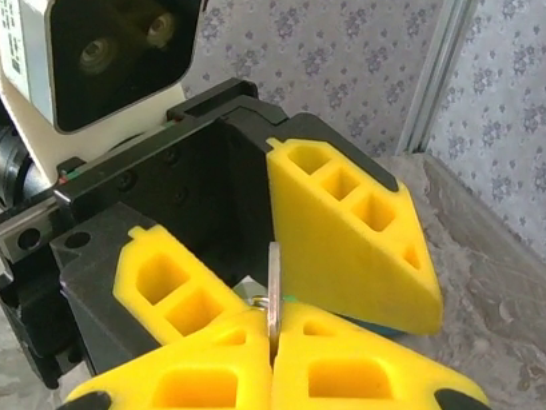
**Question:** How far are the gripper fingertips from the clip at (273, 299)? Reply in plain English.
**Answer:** The clip at (273, 299) lies roughly 0.012 metres from the fingertips.

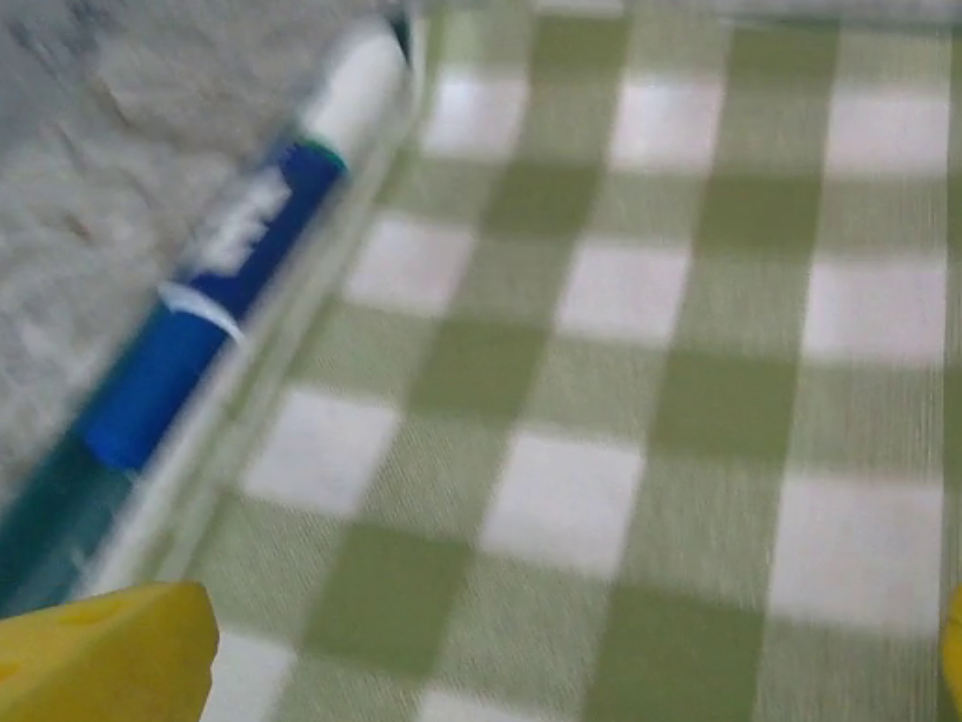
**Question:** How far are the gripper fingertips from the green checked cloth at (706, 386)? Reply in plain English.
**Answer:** The green checked cloth at (706, 386) lies roughly 0.060 metres from the fingertips.

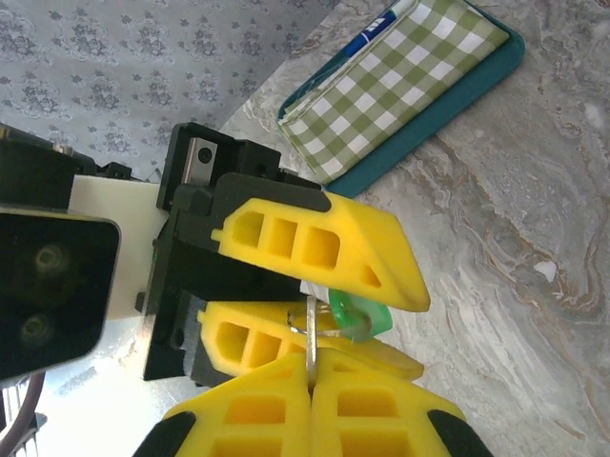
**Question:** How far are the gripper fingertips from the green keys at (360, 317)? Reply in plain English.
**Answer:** The green keys at (360, 317) lies roughly 0.027 metres from the fingertips.

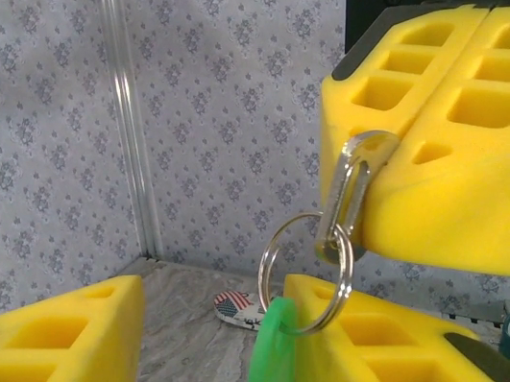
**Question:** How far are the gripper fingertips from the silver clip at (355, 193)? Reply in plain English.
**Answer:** The silver clip at (355, 193) lies roughly 0.046 metres from the fingertips.

